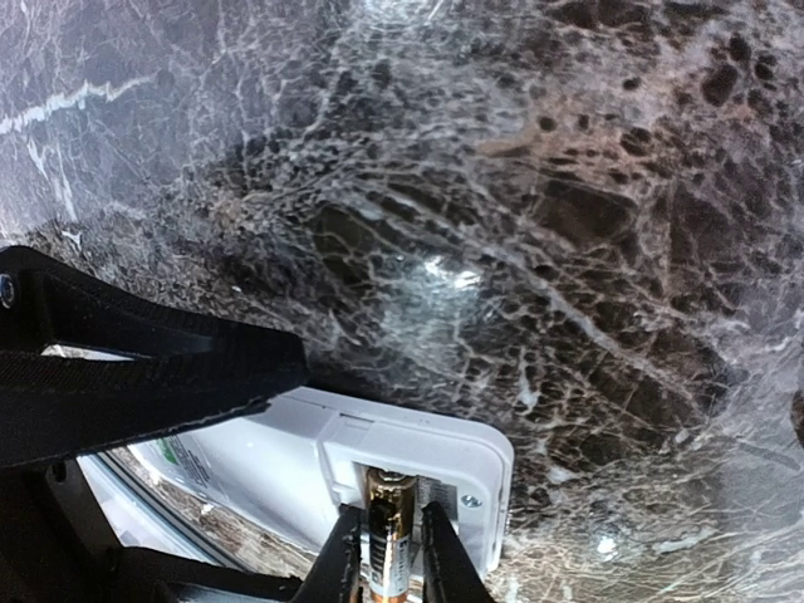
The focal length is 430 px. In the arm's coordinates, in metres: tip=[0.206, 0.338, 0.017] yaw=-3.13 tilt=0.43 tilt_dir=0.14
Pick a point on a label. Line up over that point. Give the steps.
Label: pixel (390, 577)
Going straight down, the gripper lands at: (391, 520)
Error right in the picture: about 0.004 m
Error up in the picture: about -0.010 m
Picture right, in the arm's axes = (cos(yaw), sin(yaw)) = (cos(-3.13), sin(-3.13)) = (-1.000, -0.012)
Picture up, in the arm's axes = (-sin(yaw), cos(yaw)) = (0.012, -1.000)
Move = error right * picture right + error up * picture up = 0.004 * (-1.000, -0.012) + (-0.010) * (0.012, -1.000) = (-0.004, 0.010) m
Goal = tip + move = (0.206, 0.338) + (-0.004, 0.010) = (0.202, 0.348) m
Distance to move = sqrt((-0.004)^2 + 0.010^2) = 0.011 m
Already lined up (within 0.02 m)? 0.011 < 0.02, so yes
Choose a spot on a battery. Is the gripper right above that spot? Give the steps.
Battery: pixel (392, 490)
Going straight down, the gripper lands at: (391, 520)
Error right in the picture: about 0.002 m
Error up in the picture: about 0.019 m
Picture right, in the arm's axes = (cos(yaw), sin(yaw)) = (cos(-3.13), sin(-3.13)) = (-1.000, -0.012)
Picture up, in the arm's axes = (-sin(yaw), cos(yaw)) = (0.012, -1.000)
Move = error right * picture right + error up * picture up = 0.002 * (-1.000, -0.012) + 0.019 * (0.012, -1.000) = (-0.002, -0.019) m
Goal = tip + move = (0.206, 0.338) + (-0.002, -0.019) = (0.204, 0.319) m
Distance to move = sqrt((-0.002)^2 + (-0.019)^2) = 0.019 m
Lined up (within 0.02 m)? 0.019 < 0.02, so yes
